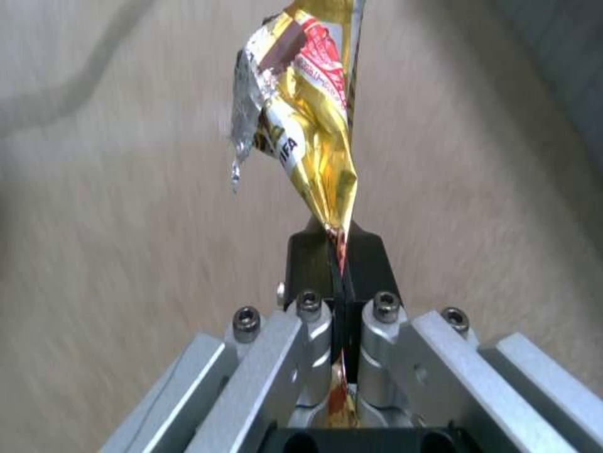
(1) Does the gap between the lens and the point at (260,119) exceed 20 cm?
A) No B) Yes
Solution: A)
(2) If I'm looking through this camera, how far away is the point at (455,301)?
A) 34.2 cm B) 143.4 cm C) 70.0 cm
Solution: A)
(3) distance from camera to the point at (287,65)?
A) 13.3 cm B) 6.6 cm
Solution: A)
